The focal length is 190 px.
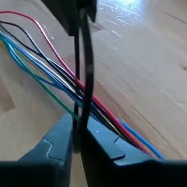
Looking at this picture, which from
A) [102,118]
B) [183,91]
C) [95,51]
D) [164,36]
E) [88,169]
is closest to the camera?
[88,169]

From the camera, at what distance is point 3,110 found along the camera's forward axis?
14.3 centimetres

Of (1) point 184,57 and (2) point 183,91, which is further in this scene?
(1) point 184,57

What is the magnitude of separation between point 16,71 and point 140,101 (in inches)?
4.48

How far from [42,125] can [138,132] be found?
7.0 cm

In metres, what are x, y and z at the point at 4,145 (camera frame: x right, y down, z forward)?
(-0.063, 0.037, 0.126)

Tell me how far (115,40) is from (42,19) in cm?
9.5

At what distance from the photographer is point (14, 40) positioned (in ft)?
0.655

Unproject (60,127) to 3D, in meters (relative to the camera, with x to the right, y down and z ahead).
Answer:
(-0.015, 0.015, 0.083)

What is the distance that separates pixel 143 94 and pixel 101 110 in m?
0.042

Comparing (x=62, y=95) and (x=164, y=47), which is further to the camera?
(x=164, y=47)

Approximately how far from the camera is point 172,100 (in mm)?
168

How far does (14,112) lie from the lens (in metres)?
0.143

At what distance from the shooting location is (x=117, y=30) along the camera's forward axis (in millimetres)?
227

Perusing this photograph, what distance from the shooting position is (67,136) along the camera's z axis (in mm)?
74

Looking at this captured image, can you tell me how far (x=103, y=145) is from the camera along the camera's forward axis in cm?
7.0

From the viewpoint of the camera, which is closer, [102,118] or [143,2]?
[102,118]

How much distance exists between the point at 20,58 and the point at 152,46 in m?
0.138

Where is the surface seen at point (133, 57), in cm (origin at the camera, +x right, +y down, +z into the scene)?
(3.8, -3.6, 19.8)

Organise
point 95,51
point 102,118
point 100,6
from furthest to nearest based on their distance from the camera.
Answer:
point 100,6 > point 95,51 > point 102,118

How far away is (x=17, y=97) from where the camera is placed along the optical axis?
152 millimetres

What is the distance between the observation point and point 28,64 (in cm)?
17.8

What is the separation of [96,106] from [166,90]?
6.4 cm
